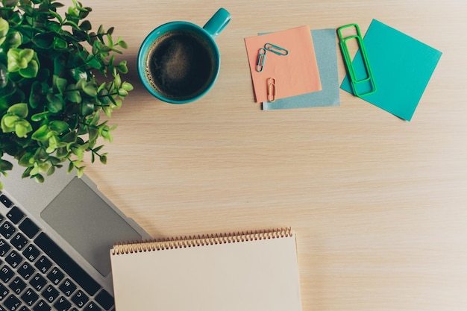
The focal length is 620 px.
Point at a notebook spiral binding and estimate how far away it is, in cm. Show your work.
Location: (199, 241)
Opposite edges: (111, 251), (292, 232)
Apparent span = √((292 − 111)² + (251 − 232)²) = 182 px
Real span ≈ 18.5 cm
Depth = focal length × real span / apparent span = 620 × 18.5 / 182 = 63.0 cm
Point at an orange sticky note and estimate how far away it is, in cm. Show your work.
Location: (284, 66)
Opposite edges: (250, 65), (317, 63)
Apparent span = √((317 − 250)² + (65 − 63)²) = 67 px
Real span ≈ 7.0 cm
Depth = focal length × real span / apparent span = 620 × 7.0 / 67 = 64.8 cm
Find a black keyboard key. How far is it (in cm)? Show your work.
Location: (67, 264)
Opposite edges: (37, 236), (96, 291)
Apparent span = √((96 − 37)² + (291 − 236)²) = 81 px
Real span ≈ 8.1 cm
Depth = focal length × real span / apparent span = 620 × 8.1 / 81 = 62.0 cm
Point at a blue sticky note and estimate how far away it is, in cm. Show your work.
Location: (395, 69)
Opposite edges: (381, 22), (409, 120)
Apparent span = √((409 − 381)² + (120 − 22)²) = 102 px
Real span ≈ 10.6 cm
Depth = focal length × real span / apparent span = 620 × 10.6 / 102 = 64.4 cm
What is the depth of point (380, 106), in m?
0.643
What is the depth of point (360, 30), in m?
0.643
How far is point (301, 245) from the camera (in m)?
0.643
